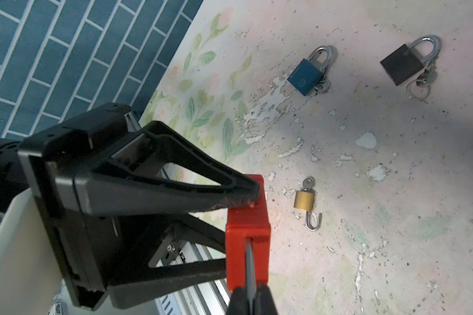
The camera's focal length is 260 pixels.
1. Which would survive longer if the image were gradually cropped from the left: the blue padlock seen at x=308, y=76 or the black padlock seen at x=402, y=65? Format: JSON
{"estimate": "the black padlock"}
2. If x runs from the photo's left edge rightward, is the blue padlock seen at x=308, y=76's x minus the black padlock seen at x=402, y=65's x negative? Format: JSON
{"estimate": "yes"}
